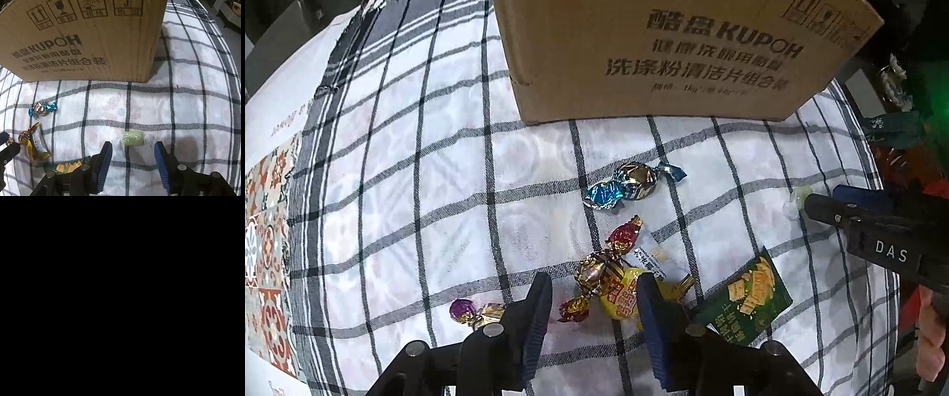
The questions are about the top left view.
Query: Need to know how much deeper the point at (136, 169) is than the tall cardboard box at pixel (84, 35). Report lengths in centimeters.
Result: Close to 5.0 centimeters.
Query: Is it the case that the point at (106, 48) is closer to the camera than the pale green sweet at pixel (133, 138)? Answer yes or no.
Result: Yes
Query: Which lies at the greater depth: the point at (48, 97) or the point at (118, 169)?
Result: The farther one is the point at (48, 97).
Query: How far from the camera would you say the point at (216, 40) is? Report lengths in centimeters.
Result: Around 18.6 centimeters.
